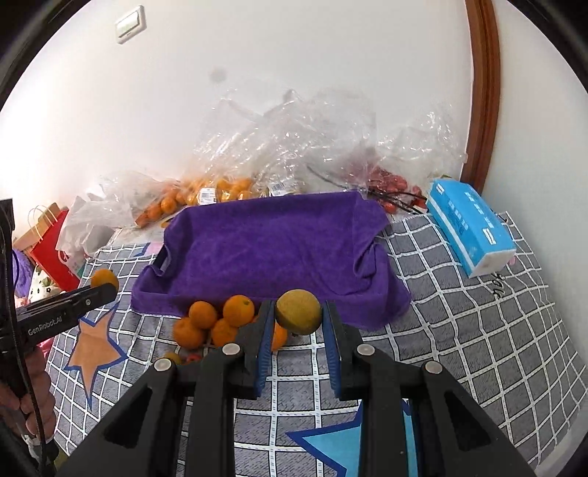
[request] Is distance camera to the blue tissue pack at 470,228 smaller than 50 cm? True or false?
[reply] true
[request] Camera-to-yellow-green fruit at 298,311 range? Round it.
[reply] 11 cm
[request] Find the distance between the tray at 272,242 and the camera. Round it.
[reply] 35 cm
[request] How long would a straight line from the yellow-green fruit at 298,311 to the blue tissue pack at 470,228 be? Round it.
[reply] 27 cm
[request] The tray at 272,242 and the spot at 407,323: distance? Round it.
[reply] 22 cm
[request] Depth to the spot at 407,323, please. Round it.
[reply] 23 cm
[request] the spot at 458,225 vs the spot at 248,189, which is further away
[reply] the spot at 248,189
